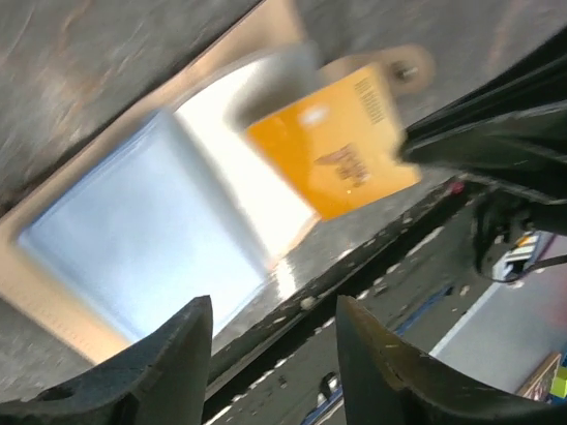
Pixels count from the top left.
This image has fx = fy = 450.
Across, is the orange-yellow credit card bigger than 1 in? Write 1 for yes and 0 for no.
1

